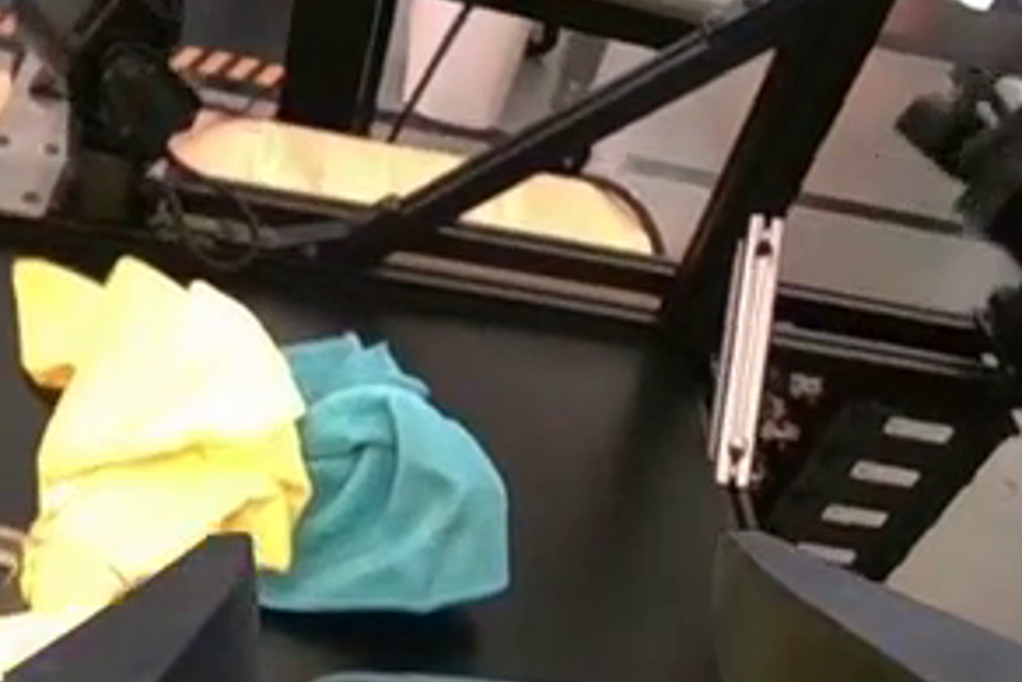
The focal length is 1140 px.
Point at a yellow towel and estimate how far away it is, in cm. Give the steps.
Location: (169, 445)
Opposite edges: (47, 433), (295, 427)
Apparent size = √((295 - 47)² + (433 - 427)²) = 248 px
True size ≈ 10.5 cm
Distance = focal length × true size / apparent size = 1140 × 10.5 / 248 = 48.3 cm
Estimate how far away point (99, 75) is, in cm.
58.1
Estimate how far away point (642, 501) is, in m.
0.607
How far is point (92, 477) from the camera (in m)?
0.469
